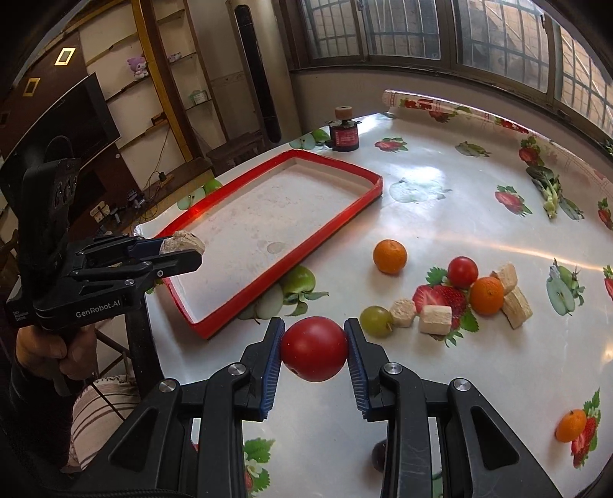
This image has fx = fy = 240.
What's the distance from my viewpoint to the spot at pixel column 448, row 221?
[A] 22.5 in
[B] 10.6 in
[B]
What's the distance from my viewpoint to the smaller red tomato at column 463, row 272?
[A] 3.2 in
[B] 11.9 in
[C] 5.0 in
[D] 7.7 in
[D]
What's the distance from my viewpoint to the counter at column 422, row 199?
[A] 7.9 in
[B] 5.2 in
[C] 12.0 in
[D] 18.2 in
[C]
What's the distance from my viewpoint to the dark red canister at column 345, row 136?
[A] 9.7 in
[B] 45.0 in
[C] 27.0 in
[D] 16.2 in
[D]
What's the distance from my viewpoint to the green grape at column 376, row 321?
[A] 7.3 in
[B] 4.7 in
[A]
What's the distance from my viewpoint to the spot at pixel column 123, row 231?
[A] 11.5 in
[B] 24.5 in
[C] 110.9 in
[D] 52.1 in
[D]
